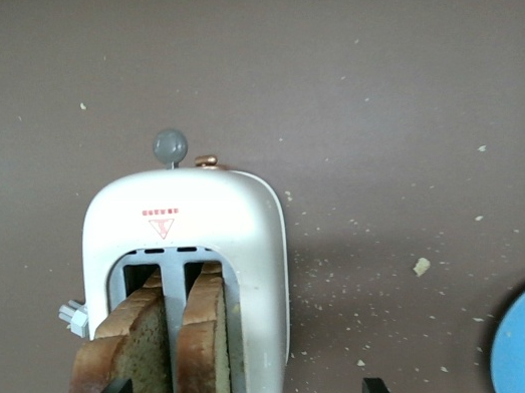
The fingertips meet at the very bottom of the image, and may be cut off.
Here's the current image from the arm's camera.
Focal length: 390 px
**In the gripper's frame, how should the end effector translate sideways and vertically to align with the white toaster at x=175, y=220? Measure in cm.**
To center the white toaster at x=175, y=220 on the tool axis, the gripper moves 5.2 cm to the left and 6.7 cm up.

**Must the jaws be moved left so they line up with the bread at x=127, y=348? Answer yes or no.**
yes

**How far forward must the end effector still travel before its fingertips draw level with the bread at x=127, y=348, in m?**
To be level with the bread at x=127, y=348, the gripper must still advance 0.052 m.

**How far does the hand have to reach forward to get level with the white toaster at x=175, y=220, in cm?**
The approach depth from the fingertips to the white toaster at x=175, y=220 is about 8.9 cm.

